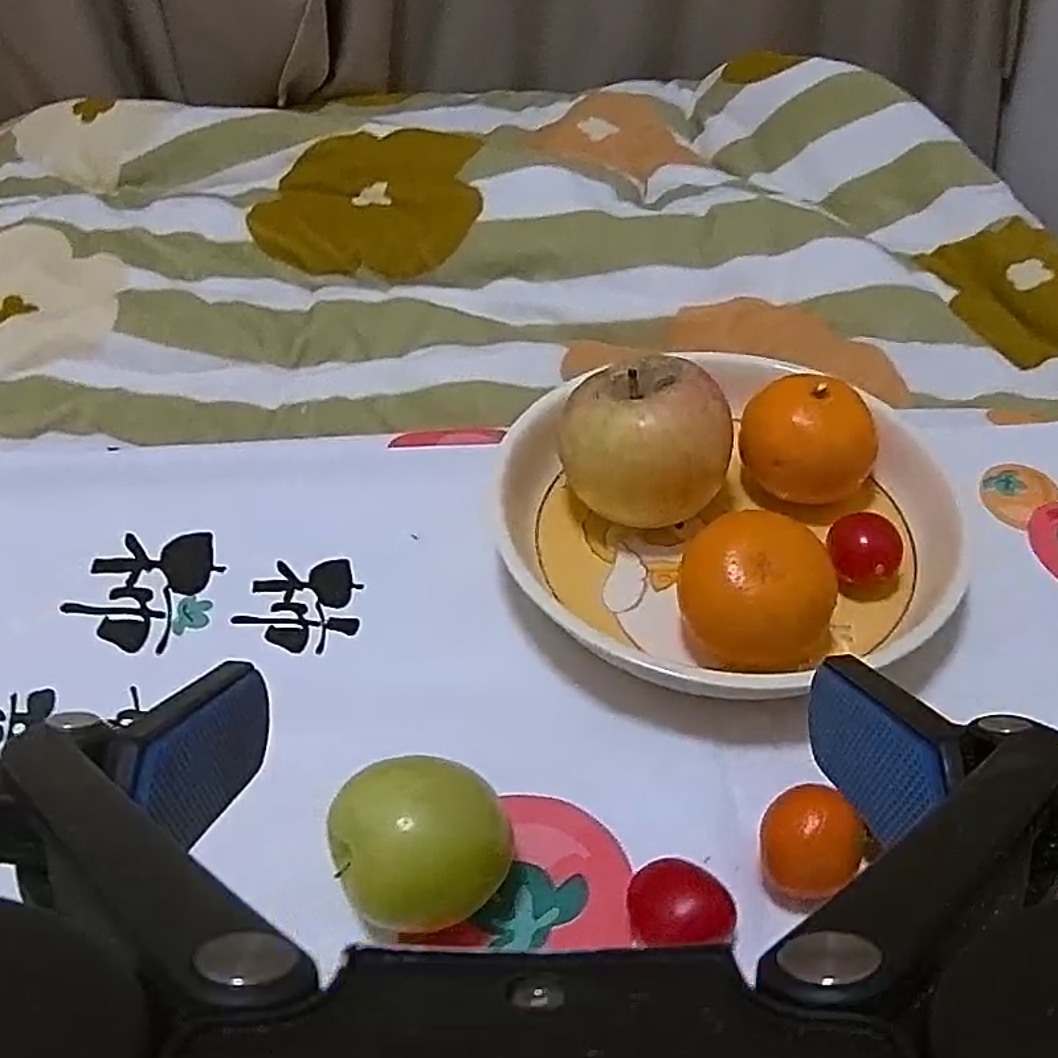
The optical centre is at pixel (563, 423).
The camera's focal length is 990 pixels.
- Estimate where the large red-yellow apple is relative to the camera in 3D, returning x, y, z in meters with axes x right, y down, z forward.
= (0.041, -0.008, 0.379)
